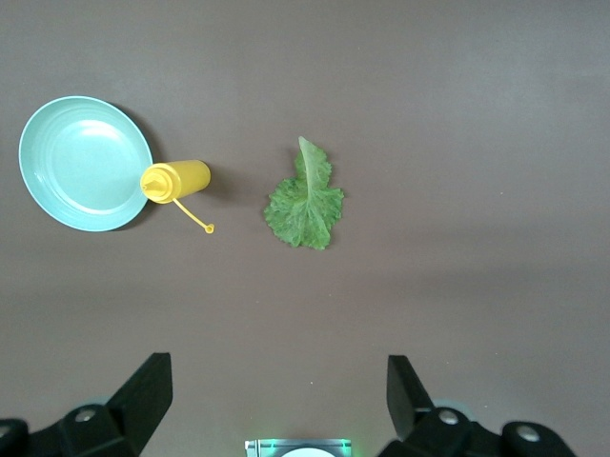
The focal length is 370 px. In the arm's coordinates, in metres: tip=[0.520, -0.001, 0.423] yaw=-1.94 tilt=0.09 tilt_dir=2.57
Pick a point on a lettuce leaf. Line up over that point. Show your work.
Lettuce leaf: pixel (303, 209)
Where the gripper would land: (302, 214)
Gap right in the image ≈ 0.002 m
Gap up in the image ≈ 0.007 m
Image right, in the arm's axes = (cos(yaw), sin(yaw)) = (cos(-1.94), sin(-1.94)) = (-0.361, -0.933)
Image up, in the arm's axes = (-sin(yaw), cos(yaw)) = (0.933, -0.361)
Move = gap right · image right + gap up · image up = 0.002 · (-0.361, -0.933) + 0.007 · (0.933, -0.361) = (0.006, -0.004) m
Goal = tip + move = (0.520, -0.001) + (0.006, -0.004) = (0.526, -0.005) m
Length of the move = √(0.006² + (-0.004)²) = 0.007 m
Lined up before the move (within 0.02 m)? 0.007 < 0.02, so yes
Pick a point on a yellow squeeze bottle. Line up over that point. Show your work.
Yellow squeeze bottle: pixel (170, 181)
Where the gripper would land: (302, 214)
Gap right in the image ≈ -0.150 m
Gap up in the image ≈ 0.061 m
Image right, in the arm's axes = (cos(yaw), sin(yaw)) = (cos(-1.94), sin(-1.94)) = (-0.361, -0.933)
Image up, in the arm's axes = (-sin(yaw), cos(yaw)) = (0.933, -0.361)
Move = gap right · image right + gap up · image up = -0.150 · (-0.361, -0.933) + 0.061 · (0.933, -0.361) = (0.111, 0.118) m
Goal = tip + move = (0.520, -0.001) + (0.111, 0.118) = (0.631, 0.117) m
Length of the move = √(0.111² + 0.118²) = 0.162 m
Lined up before the move (within 0.02 m)? 0.162 ≥ 0.02, so no
